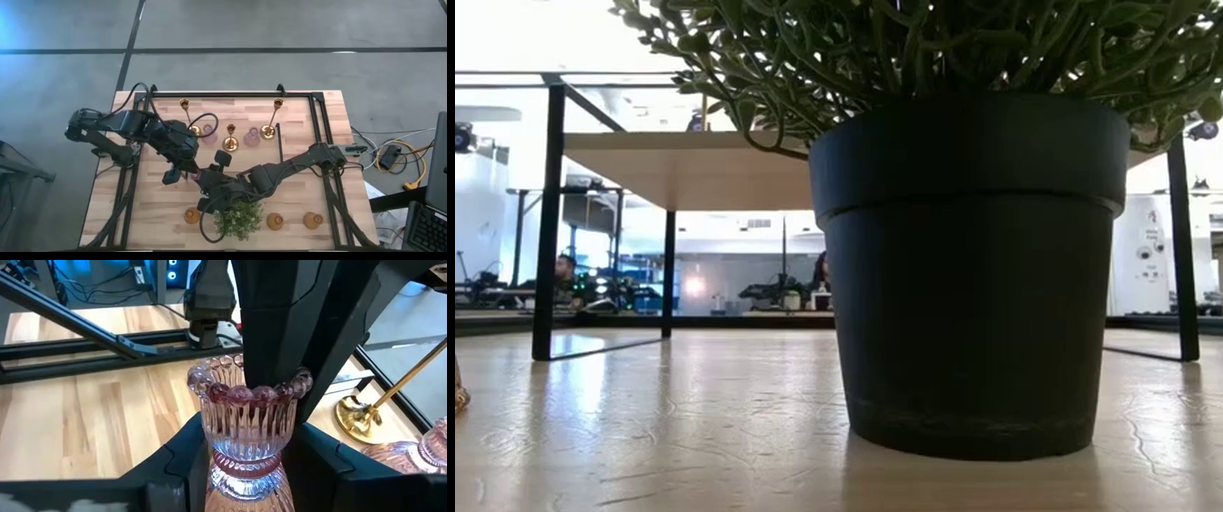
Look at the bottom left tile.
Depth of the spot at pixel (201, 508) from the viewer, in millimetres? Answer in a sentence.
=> The range from the camera to the spot at pixel (201, 508) is 83 mm.
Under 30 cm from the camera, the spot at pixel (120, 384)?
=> no
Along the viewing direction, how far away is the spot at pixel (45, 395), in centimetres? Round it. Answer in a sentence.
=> Looking through the camera, the spot at pixel (45, 395) is about 42 cm away.
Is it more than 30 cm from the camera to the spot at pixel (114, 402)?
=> yes
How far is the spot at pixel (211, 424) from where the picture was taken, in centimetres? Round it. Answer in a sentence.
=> The range from the camera to the spot at pixel (211, 424) is 8 cm.
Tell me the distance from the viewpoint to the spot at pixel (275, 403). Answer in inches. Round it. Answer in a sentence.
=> In this image, the depth of the spot at pixel (275, 403) is roughly 3 in.
